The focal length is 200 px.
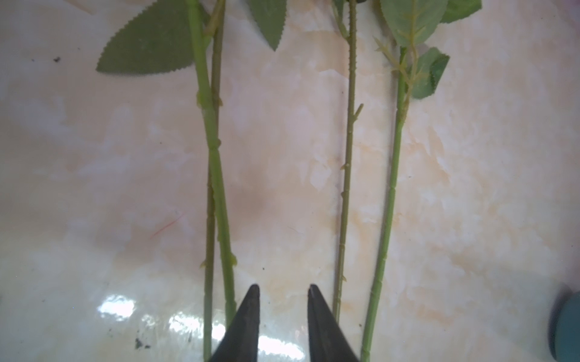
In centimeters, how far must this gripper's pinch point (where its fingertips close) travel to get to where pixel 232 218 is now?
5.0

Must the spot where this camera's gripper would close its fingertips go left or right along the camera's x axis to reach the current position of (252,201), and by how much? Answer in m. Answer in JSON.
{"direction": "left", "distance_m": 0.018}

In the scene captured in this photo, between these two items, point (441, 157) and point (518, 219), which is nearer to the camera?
point (441, 157)

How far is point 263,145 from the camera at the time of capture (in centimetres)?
12.7

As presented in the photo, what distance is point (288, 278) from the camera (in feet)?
0.443

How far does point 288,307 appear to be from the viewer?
13.6 cm

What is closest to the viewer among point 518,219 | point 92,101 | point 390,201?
point 92,101

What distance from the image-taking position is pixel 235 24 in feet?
0.391

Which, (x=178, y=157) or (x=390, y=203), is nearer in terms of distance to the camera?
(x=178, y=157)

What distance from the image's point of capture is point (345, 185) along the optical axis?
14.5cm

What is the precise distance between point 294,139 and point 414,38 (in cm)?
10.5

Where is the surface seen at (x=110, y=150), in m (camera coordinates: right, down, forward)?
(-0.087, -0.014, 0.102)

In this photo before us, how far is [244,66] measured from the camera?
0.122 m

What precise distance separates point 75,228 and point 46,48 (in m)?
0.080

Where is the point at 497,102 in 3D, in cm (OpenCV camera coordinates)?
(20.9, -7.1, 19.6)

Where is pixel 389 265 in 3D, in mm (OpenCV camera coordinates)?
(85, 63, 161)

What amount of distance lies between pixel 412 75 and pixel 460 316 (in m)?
0.208

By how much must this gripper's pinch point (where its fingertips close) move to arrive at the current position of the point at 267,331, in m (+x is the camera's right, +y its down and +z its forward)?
(-0.009, 0.041, 0.038)

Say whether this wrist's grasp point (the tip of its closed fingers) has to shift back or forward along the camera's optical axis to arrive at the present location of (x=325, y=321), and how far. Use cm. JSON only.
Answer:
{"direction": "back", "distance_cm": 2.5}

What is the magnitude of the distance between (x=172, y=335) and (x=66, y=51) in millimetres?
146

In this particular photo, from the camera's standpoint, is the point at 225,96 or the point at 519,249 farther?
the point at 519,249

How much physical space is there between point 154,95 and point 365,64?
13.9 centimetres

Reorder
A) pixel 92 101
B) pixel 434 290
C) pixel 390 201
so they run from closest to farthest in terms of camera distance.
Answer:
pixel 92 101 < pixel 390 201 < pixel 434 290

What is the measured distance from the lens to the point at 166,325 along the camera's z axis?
11.3 cm

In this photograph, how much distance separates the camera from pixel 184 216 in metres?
0.114

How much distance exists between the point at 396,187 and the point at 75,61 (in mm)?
209

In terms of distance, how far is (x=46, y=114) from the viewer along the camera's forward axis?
0.310ft
